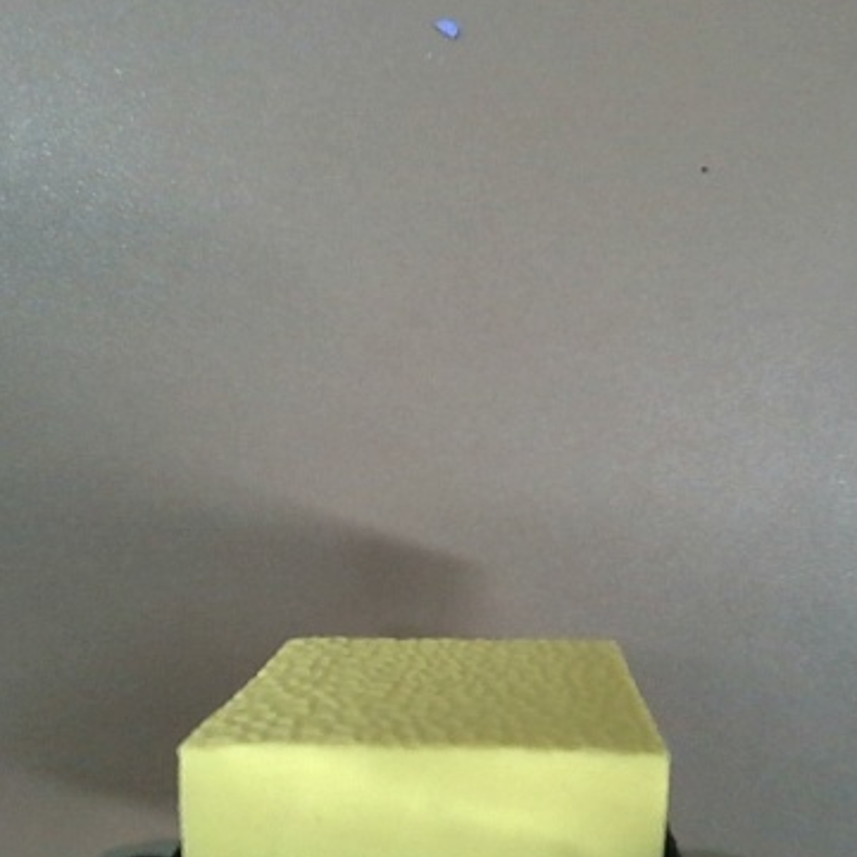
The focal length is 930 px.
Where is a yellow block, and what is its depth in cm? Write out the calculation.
Location: (424, 820)
Edge pixels: (184, 839), (662, 839)
Span in the image = 662 − 184 = 478 px
Actual span ≈ 5.9 cm
Depth = focal length × actual span ÷ span in the image = 930 × 5.9 ÷ 478 = 11.5 cm
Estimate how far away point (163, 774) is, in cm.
21.8
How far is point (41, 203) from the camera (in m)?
0.202
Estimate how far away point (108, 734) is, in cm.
21.6
